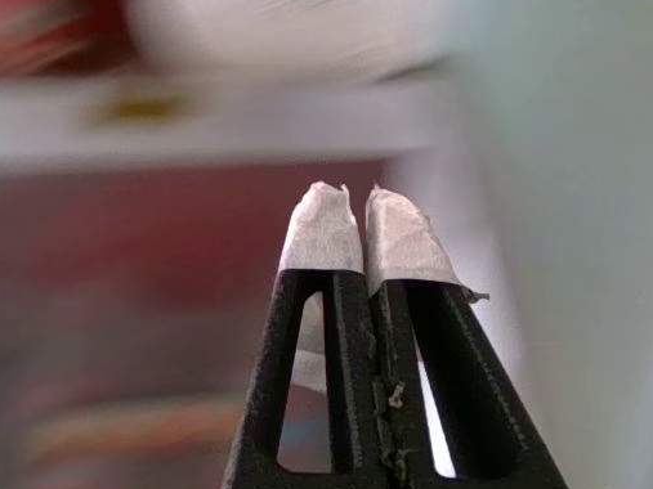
Of the spot at pixel x=281, y=93 and the spot at pixel x=141, y=443, nearest the camera position is the spot at pixel x=281, y=93.
From the lens, the cabinet @ x=77, y=119 is about 75.6 cm away.
In camera coordinates, the spot at pixel x=244, y=340 has a depth of 94.9 cm.
The straight-line distance between the spot at pixel x=17, y=435 and the cabinet @ x=77, y=119 is 41.1 cm.
A string stretched from the spot at pixel x=281, y=93 to the spot at pixel x=141, y=443 would measure 47.9 cm.
